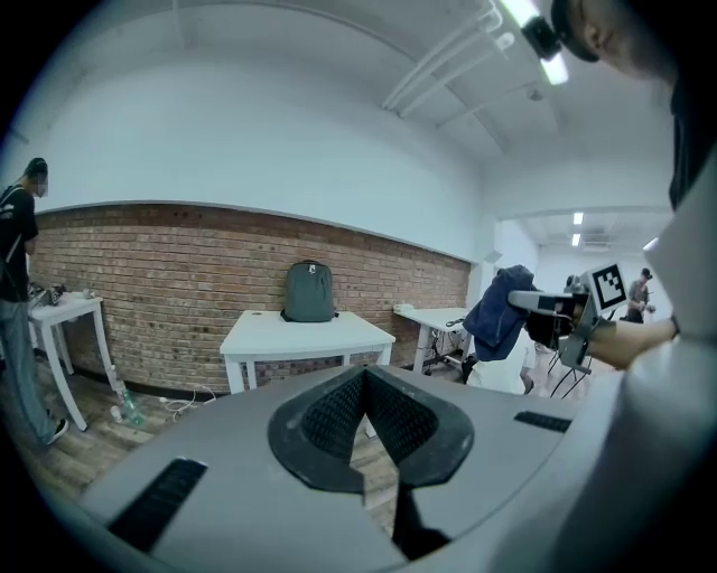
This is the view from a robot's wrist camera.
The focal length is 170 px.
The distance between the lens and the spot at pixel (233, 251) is 37.7 inches.
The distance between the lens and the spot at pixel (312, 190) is 40.5 inches.
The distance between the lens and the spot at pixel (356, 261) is 54.8 inches.
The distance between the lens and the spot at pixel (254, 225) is 39.7 inches.
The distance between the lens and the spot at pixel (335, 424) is 2.9 inches.
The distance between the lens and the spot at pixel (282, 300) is 45.0 inches.
